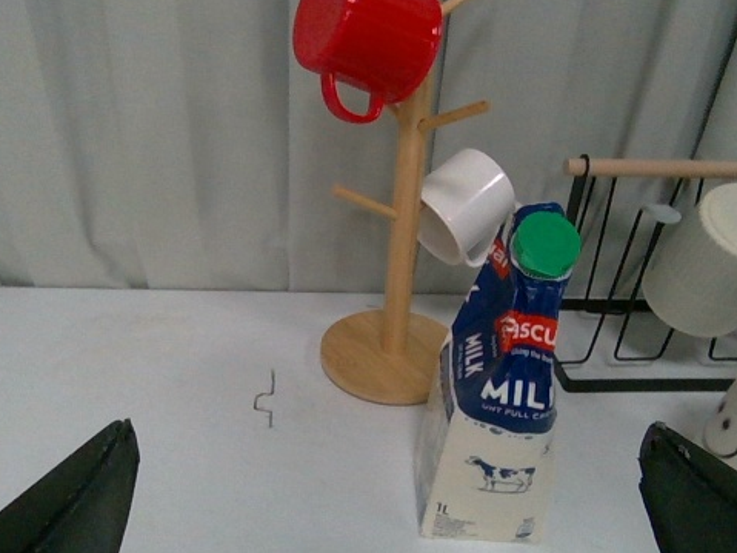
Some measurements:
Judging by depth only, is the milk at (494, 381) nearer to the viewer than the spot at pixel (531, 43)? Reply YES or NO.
YES
